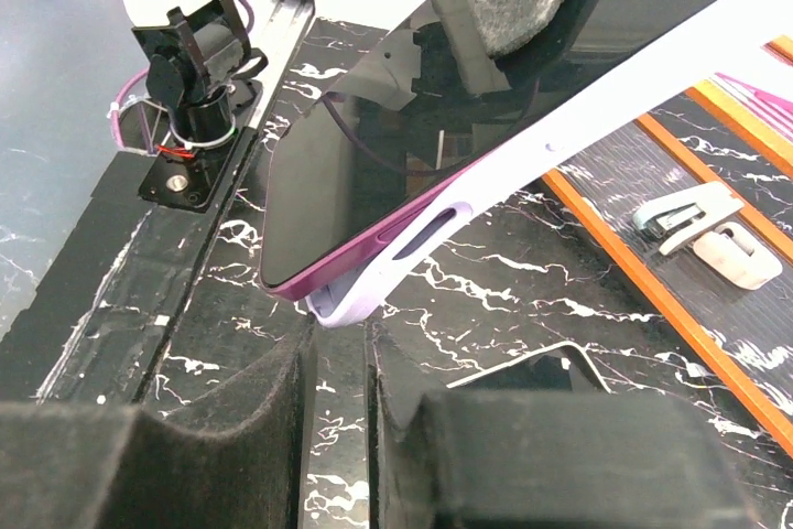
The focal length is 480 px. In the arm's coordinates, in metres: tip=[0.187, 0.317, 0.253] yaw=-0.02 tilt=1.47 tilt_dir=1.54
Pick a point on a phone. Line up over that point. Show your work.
Phone: pixel (338, 198)
Where the gripper would land: (340, 325)
Gap right in the picture ≈ -0.003 m
Gap up in the picture ≈ 0.014 m
Picture right, in the arm's axes = (cos(yaw), sin(yaw)) = (cos(-0.02), sin(-0.02)) = (1.000, -0.020)
Picture up, in the arm's axes = (-sin(yaw), cos(yaw)) = (0.020, 1.000)
Move = gap right × picture right + gap up × picture up = -0.003 × (1.000, -0.020) + 0.014 × (0.020, 1.000) = (-0.003, 0.014) m
Goal = tip + move = (0.187, 0.317) + (-0.003, 0.014) = (0.184, 0.331) m
Distance to move = √((-0.003)² + 0.014²) = 0.014 m
Lined up to begin with (within 0.02 m)? 0.014 < 0.02, so yes
